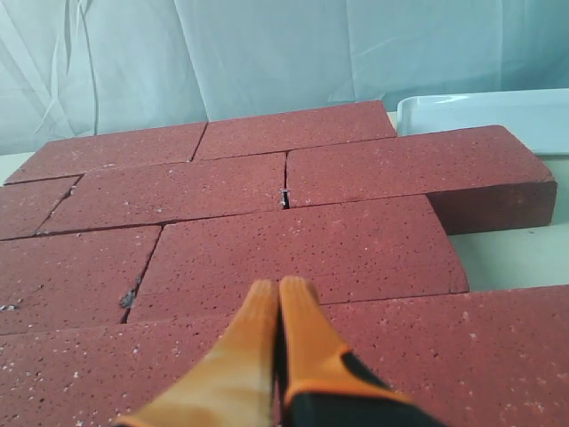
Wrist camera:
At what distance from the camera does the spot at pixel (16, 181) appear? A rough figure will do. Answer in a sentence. The camera is 53 cm from the spot at pixel (16, 181).
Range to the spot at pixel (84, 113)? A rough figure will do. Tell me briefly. Looks like 75 cm.
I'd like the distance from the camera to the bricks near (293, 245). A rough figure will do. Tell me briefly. Somewhere near 36 cm.
